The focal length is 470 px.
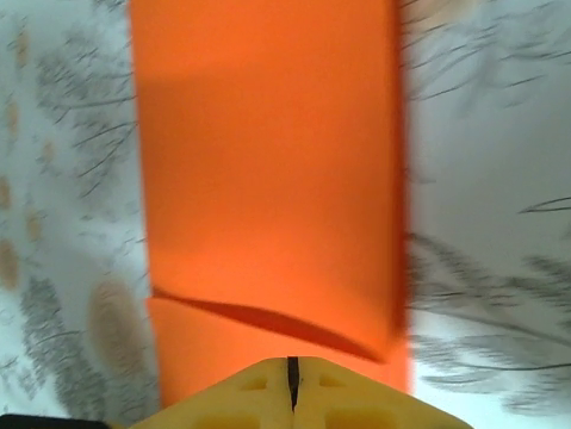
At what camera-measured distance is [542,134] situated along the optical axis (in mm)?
91

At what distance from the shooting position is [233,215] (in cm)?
14.4

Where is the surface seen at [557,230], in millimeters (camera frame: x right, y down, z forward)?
(54, 3, 91)

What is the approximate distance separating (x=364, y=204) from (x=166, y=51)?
0.290ft

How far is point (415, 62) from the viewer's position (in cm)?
10.6

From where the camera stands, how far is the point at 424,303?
110 mm

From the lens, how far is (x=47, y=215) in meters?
0.222

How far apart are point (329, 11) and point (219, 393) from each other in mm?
92

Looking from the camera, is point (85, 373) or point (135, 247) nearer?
point (135, 247)

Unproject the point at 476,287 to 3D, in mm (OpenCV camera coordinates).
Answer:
(42, 16, 102)

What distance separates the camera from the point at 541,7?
3.51 inches

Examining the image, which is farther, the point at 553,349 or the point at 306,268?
the point at 306,268

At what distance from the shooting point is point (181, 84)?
15.2 cm

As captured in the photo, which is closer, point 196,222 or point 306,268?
point 306,268

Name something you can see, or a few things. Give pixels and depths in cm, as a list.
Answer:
- tabletop (522, 98): 9.3 cm

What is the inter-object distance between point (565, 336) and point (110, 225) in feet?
0.528

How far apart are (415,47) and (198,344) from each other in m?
0.115

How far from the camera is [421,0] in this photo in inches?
4.07
